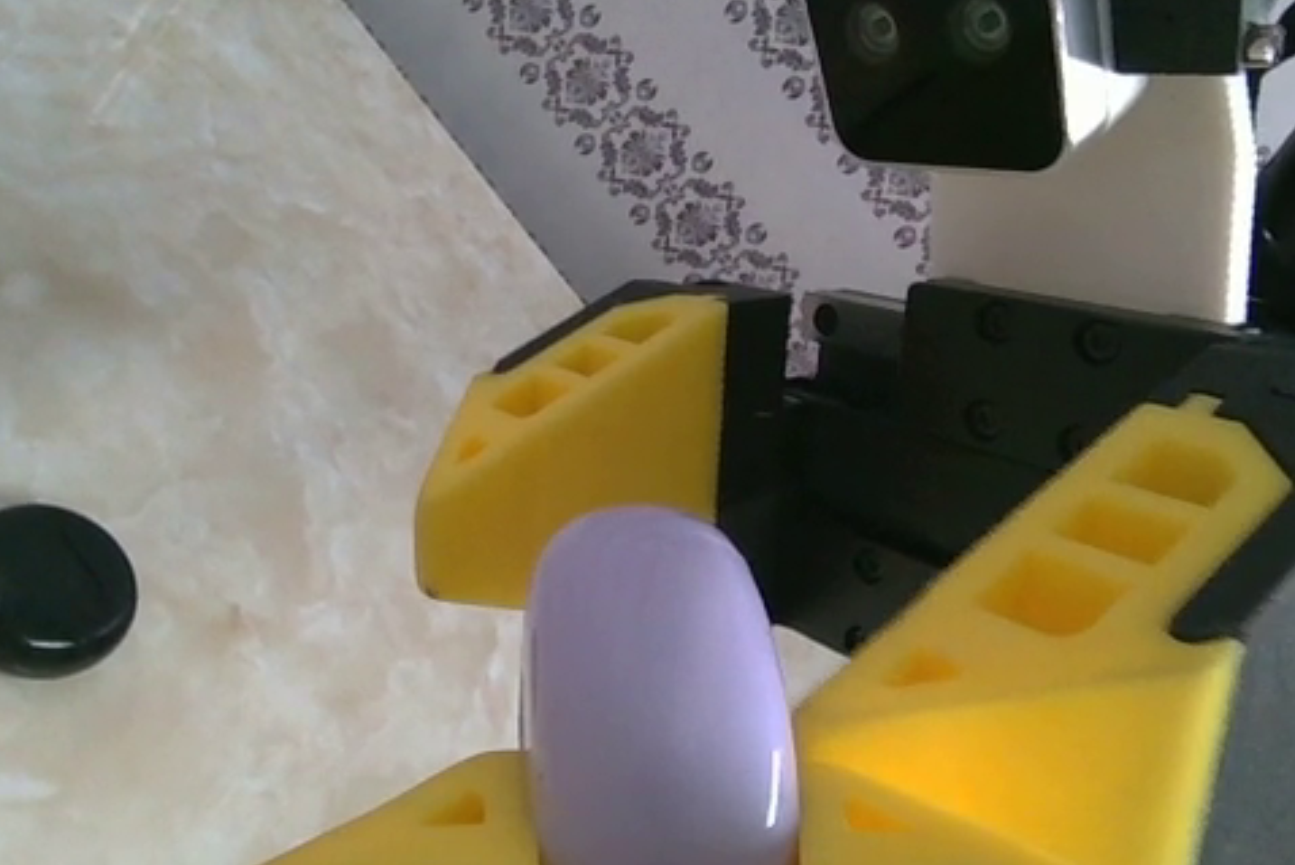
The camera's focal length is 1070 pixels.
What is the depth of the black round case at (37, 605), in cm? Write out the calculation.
Real size ≈ 4.7 cm
Opposite edges: (37, 505), (37, 676)
Apparent size = 676 - 505 = 171 px
Distance from the camera = focal length · real size / apparent size = 1070 · 4.7 / 171 = 29.4 cm
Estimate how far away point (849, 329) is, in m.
0.194
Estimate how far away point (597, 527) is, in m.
0.088
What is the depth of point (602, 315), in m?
0.179
